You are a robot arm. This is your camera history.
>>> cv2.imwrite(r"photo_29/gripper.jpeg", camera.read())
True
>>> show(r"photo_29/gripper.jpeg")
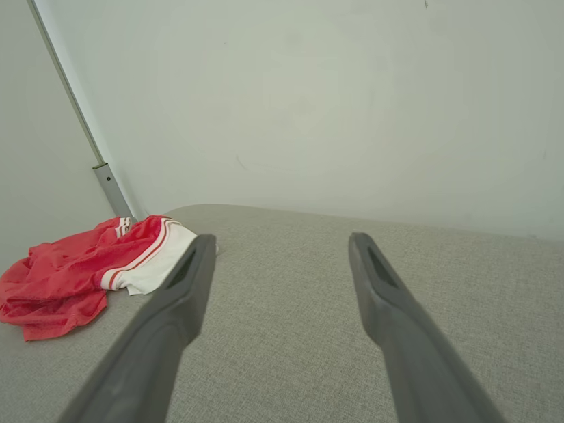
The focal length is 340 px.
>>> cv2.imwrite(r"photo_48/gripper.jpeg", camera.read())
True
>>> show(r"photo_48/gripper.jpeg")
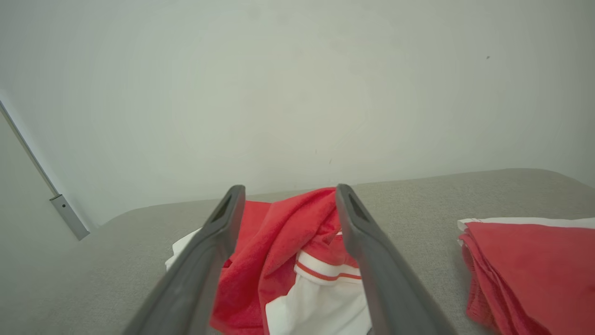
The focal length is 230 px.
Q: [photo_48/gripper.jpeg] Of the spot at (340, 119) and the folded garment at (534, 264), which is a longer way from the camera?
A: The spot at (340, 119)
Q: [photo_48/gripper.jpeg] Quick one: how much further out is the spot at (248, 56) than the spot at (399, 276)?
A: Approximately 19 in
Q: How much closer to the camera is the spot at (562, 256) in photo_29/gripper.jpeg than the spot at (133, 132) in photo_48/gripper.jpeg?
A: 16 in
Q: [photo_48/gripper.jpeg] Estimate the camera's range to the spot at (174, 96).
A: Approximately 25 in
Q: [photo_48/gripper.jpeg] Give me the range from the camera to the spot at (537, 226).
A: Approximately 8 in
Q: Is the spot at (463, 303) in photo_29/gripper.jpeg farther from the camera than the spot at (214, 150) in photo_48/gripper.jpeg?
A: No
